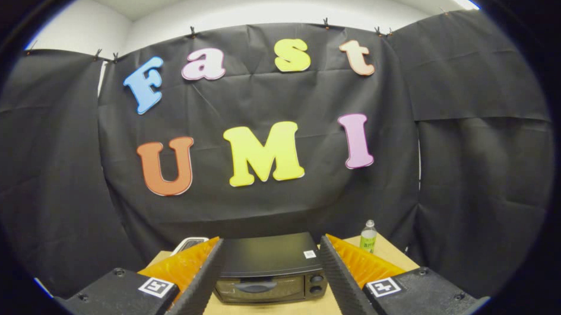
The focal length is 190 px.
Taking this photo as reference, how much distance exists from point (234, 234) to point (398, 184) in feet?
2.994

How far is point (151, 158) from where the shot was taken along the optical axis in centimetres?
80.6

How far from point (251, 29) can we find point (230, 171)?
101.7 centimetres

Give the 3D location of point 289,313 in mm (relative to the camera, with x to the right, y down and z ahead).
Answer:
(33, 499, 371)

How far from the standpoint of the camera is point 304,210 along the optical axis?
0.860 m

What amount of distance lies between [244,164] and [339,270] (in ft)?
2.644

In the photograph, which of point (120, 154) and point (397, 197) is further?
point (397, 197)

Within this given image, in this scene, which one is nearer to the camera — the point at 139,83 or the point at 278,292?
the point at 278,292

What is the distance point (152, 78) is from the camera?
85.2 centimetres

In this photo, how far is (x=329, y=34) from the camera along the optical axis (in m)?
1.042

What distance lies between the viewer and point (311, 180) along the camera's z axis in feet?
2.915

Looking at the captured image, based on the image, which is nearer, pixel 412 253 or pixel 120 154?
pixel 120 154

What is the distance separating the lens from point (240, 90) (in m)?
0.918

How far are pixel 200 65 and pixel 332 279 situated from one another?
1.153 meters

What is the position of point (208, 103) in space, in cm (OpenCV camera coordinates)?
(-35.4, -31.2, 88.4)

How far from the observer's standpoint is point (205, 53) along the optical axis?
0.911 m

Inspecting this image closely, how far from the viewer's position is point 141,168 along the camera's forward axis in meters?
0.801
